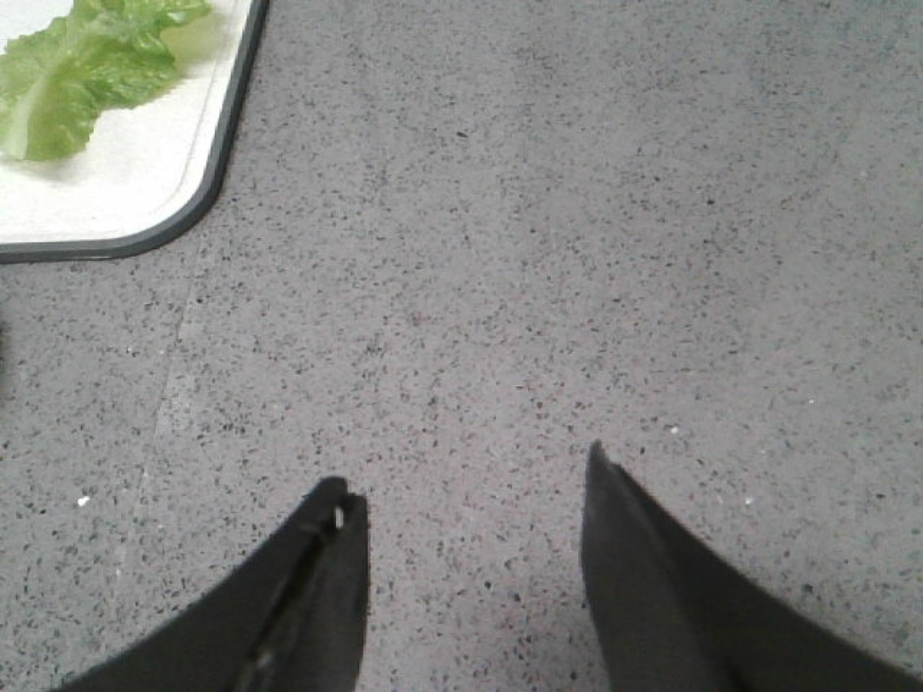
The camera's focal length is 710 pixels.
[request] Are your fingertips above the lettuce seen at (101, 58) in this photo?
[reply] No.
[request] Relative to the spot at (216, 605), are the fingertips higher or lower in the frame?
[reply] In the frame, the fingertips appear higher than the spot at (216, 605).
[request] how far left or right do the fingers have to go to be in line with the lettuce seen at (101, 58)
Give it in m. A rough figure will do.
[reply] That's 0.19 meters to the left.
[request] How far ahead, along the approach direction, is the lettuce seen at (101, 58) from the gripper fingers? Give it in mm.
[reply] 309 millimeters along the approach axis.
